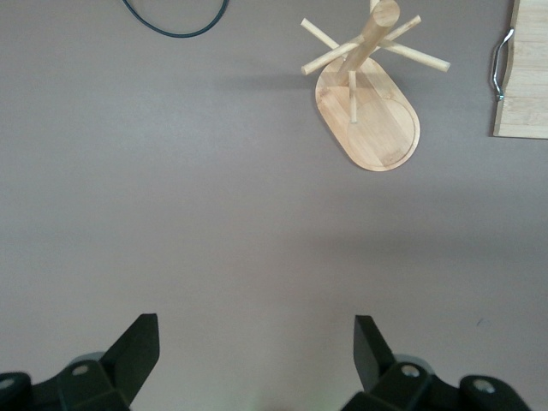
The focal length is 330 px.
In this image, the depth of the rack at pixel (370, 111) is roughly 23.1 inches.
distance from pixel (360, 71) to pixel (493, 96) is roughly 9.5 inches
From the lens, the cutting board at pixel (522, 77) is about 22.0 inches away.
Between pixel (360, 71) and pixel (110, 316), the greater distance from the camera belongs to pixel (110, 316).
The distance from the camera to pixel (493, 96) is 22.9 inches.
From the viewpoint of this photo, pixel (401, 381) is 4.0 inches away.
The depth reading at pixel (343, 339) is 26.4 inches.
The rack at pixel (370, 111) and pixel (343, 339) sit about 17.6 inches from each other.
